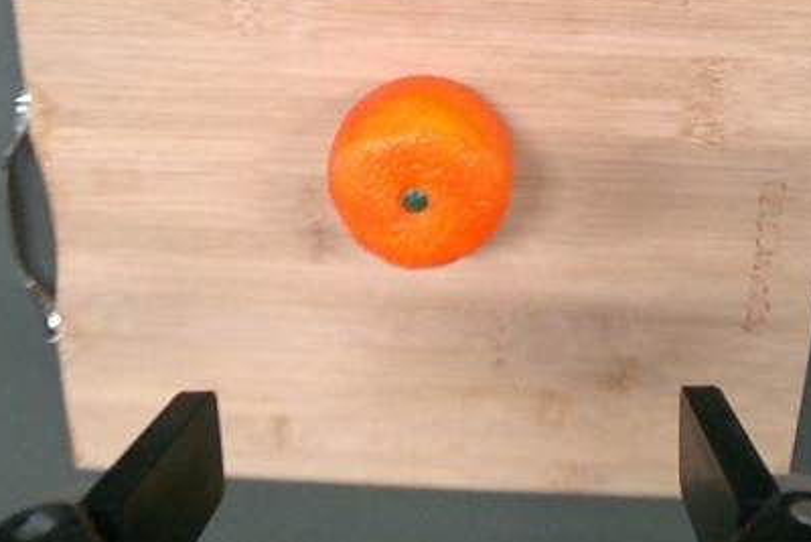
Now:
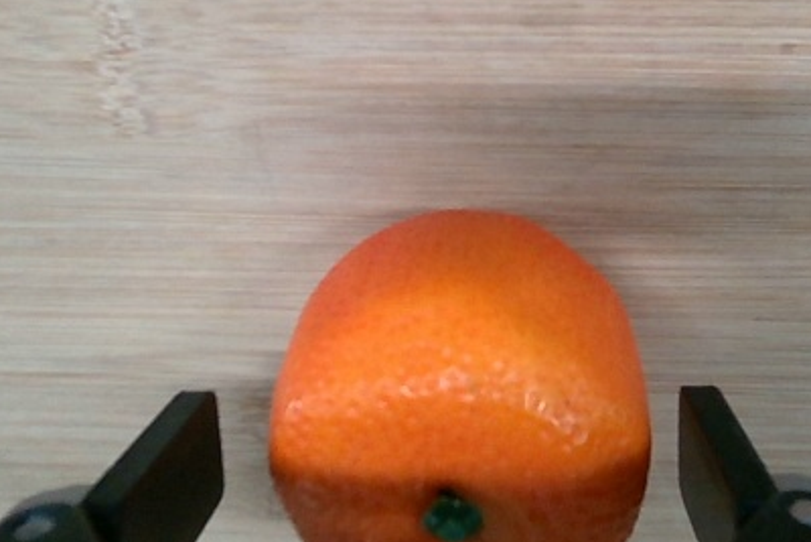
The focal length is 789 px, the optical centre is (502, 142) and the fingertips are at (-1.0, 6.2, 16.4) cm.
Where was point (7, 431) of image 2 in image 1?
[164, 207]
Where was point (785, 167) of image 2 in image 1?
[594, 61]
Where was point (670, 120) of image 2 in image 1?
[533, 34]
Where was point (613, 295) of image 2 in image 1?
[504, 126]
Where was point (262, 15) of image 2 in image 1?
out of view
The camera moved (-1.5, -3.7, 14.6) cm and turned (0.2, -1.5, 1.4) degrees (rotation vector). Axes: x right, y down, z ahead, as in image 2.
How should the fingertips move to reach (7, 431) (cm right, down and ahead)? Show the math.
In image 1: (164, 207)
Lens distortion: small
With the camera's turn undone = (164, 207) rotated by (-0.2, 1.5, -1.4) degrees = (190, 217)
Parallax in y = 217 - 431 = -214 px
Pixels from centre = 217 - 142 = 75 px
Depth = (focal length · move down - pixels from centre · move ahead) / parallax = (789 · (-3.7) - 75 · 14.6) / (-214) = (-2919.3 - 1095) / (-214) = -4014.3 / (-214) = 18.8 cm
Right of the camera ≈ -12.0 cm
Down from the camera ≈ 7.0 cm
Offset = (right, down, depth) - fingertips = (-12.0, 7.0, 18.8) - (-1.0, 6.2, 16.4) = (-11.0, 0.8, 2.4) cm
Between the fingers? no
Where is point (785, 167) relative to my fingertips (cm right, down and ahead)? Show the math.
In image 1: (594, 61)
Lens distortion: small
With the camera's turn undone = (594, 61) rotated by (-0.2, 1.5, -1.4) degrees = (613, 61)
Parallax in x = 613 - 785 = -172 px
Pixels from centre = 613 - 502 = 111 px
Depth = (focal length · move right - pixels from centre · move ahead) / parallax = (789 · (-1.5) - 111 · 14.6) / (-172) = (-1183.5 - 1620.6) / (-172) = -2804.1 / (-172) = 16.3 cm
Right of the camera = (x - centre x) · depth / focal length = (785 - 502) · 16.3 / 789 = 5.8 cm
Down from the camera = (y - centre y) · depth / focal length = (167 - 142) · 16.3 / 789 = 0.5 cm
Offset = (right, down, depth) - fingertips = (5.8, 0.5, 16.3) - (-1.0, 6.2, 16.4) = (6.8, -5.7, -0.1) cm
Between the fingers? no
